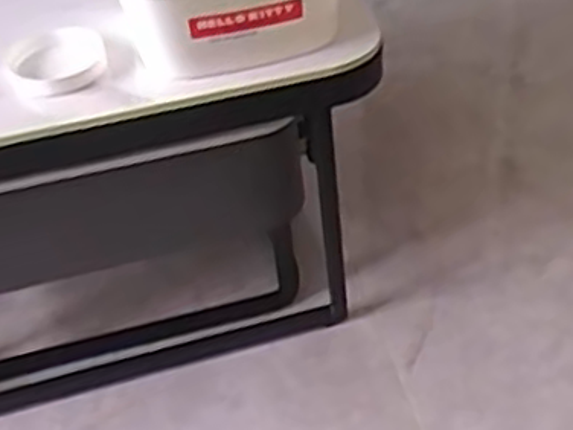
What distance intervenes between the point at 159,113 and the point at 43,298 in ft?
1.394

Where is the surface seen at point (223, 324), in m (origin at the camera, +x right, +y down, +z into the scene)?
(-0.087, 0.152, 1.263)

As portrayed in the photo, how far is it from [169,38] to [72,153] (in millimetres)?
169

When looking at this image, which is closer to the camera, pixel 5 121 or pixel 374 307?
pixel 5 121

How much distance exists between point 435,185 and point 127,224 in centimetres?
55.8

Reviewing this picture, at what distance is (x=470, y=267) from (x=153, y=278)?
0.458m

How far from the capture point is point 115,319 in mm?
1320

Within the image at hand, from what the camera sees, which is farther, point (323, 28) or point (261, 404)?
point (261, 404)

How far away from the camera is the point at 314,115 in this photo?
1.049 m

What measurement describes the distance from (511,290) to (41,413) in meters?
0.661

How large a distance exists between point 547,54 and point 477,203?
552 millimetres

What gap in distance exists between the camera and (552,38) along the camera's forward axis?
6.085ft

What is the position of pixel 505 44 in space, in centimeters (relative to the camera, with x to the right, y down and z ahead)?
(45.1, -35.0, 183.3)

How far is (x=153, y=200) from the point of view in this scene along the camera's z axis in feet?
3.529

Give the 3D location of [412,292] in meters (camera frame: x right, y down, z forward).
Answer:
(0.182, 0.111, 1.289)

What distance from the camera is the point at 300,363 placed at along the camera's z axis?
1.220 m

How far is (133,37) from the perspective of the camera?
981mm

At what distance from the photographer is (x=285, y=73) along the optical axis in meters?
1.004

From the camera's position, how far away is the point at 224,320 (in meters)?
1.265

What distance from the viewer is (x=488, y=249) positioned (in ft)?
4.341

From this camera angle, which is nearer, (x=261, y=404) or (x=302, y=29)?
(x=302, y=29)
